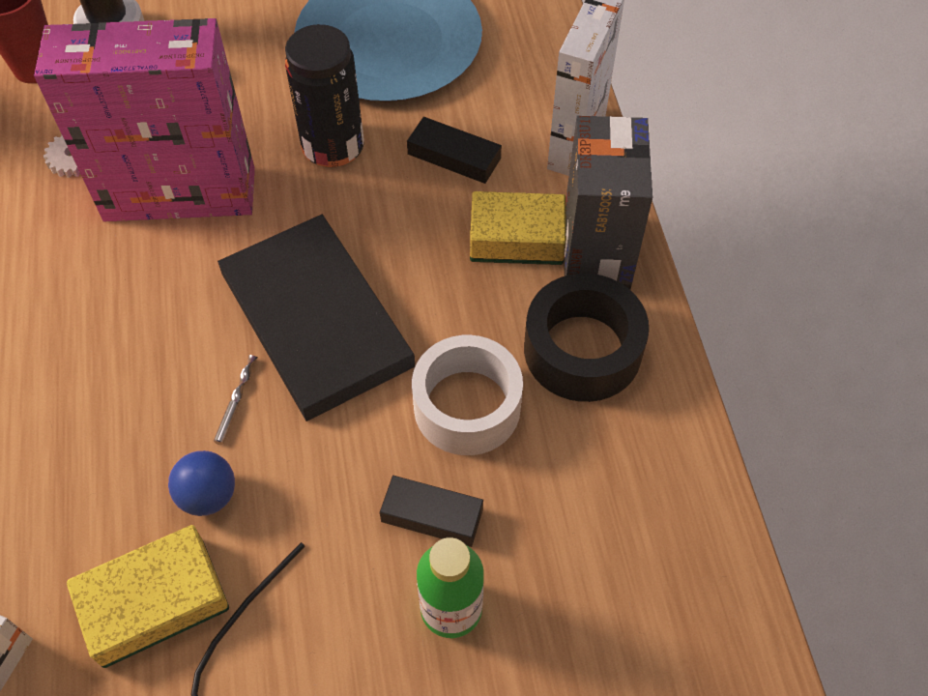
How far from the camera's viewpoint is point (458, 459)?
97.4 cm

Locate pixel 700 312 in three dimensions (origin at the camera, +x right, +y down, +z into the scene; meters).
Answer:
(0.434, -0.065, 1.955)

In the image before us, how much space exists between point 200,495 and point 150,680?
0.505 ft

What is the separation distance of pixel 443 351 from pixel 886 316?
49.51 inches

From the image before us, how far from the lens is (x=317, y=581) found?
0.915 meters

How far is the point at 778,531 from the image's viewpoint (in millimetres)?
1738

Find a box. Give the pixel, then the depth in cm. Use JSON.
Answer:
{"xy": [608, 196], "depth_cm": 94.1}

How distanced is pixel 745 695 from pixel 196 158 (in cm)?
69.8

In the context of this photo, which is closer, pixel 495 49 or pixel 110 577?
pixel 110 577

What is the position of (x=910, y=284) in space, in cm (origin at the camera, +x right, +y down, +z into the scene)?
(83.2, -11.8, 198.7)

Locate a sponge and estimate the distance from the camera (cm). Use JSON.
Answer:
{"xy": [518, 228], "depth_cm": 105.9}

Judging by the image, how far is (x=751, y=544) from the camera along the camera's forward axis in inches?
36.70

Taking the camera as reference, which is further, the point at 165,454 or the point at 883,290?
the point at 883,290

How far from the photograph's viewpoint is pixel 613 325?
1038mm

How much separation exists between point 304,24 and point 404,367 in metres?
0.475

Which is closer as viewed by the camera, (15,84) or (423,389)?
(423,389)

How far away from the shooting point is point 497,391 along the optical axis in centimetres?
101.0

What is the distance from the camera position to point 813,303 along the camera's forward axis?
196.6cm

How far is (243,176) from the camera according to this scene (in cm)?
107.2
